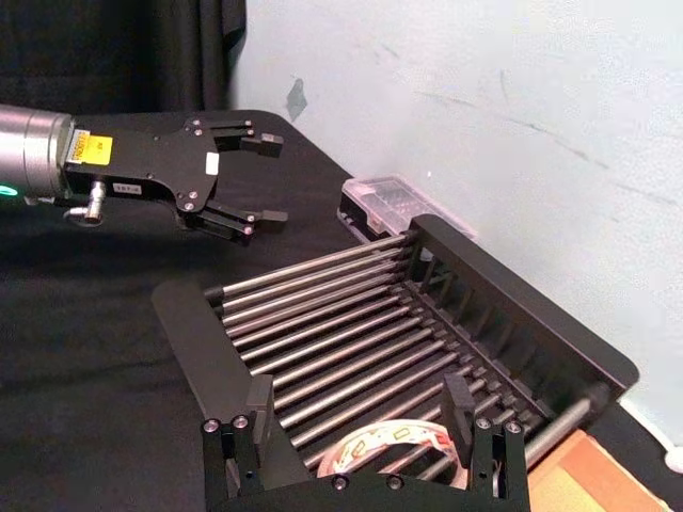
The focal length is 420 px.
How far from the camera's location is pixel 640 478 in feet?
1.033

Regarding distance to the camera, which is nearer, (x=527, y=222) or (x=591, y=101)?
(x=591, y=101)

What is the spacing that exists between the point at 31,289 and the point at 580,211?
1.603ft

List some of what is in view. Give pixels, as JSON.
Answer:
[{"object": "roll", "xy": [385, 442]}]

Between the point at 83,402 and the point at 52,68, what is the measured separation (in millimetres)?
745

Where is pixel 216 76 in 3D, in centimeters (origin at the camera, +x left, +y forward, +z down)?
(26.3, 85.9, -38.3)

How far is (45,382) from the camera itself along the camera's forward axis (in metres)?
0.300

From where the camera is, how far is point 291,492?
0.373 feet

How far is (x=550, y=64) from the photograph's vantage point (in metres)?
0.365

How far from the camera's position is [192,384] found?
21.9 cm

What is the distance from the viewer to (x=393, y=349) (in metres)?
0.370

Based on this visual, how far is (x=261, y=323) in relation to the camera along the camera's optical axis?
34.4cm

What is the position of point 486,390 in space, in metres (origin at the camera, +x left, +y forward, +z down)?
(-0.121, 0.355, 0.109)

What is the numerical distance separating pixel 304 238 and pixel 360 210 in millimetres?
74

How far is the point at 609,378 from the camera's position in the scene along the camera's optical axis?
27.6 centimetres

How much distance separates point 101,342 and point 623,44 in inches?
18.41

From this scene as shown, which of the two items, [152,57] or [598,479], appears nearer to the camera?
[598,479]

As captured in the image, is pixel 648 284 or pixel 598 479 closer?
pixel 598 479
